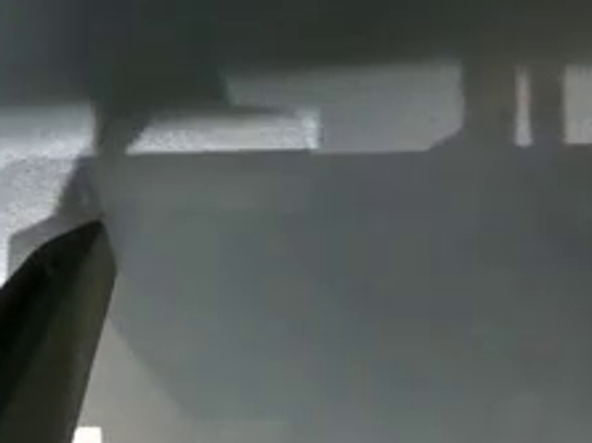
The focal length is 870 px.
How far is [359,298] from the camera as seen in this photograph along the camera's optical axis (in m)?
0.132

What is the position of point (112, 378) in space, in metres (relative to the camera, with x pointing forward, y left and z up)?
(0.133, 0.027, -0.024)

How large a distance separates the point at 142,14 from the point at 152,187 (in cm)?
2.4

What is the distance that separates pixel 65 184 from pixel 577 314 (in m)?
0.079

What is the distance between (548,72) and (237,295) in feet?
0.185

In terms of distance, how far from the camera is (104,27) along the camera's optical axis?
0.421 ft

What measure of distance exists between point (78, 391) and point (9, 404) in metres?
0.024

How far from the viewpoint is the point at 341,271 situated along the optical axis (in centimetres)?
13.2

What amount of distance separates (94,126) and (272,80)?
26mm

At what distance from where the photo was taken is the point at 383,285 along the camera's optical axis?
13.2cm

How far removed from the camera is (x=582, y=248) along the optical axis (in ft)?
0.429

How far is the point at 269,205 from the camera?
13.1 cm

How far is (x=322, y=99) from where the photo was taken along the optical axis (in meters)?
0.129

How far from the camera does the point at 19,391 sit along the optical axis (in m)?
0.098

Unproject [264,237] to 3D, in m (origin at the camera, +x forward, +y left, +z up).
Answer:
(0.131, 0.004, -0.003)

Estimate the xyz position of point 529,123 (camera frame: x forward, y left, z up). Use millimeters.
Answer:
(129, -35, 14)

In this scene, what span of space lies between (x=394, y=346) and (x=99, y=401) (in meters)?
0.045

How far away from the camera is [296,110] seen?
129mm
